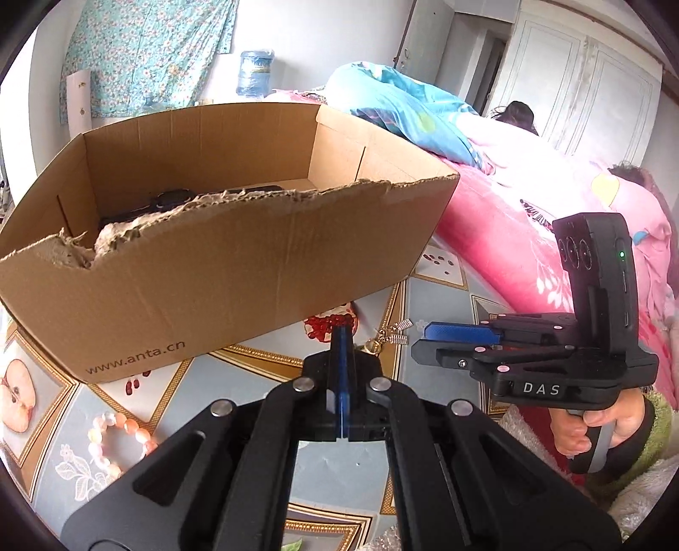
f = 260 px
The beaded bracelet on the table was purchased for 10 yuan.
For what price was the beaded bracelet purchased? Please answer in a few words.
10 yuan.
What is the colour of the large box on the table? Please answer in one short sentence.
The box is brown.
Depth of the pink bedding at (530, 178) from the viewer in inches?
About 17.3 in.
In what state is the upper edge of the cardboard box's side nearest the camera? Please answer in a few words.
Torn and ragged.
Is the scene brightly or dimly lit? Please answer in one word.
Brightly.
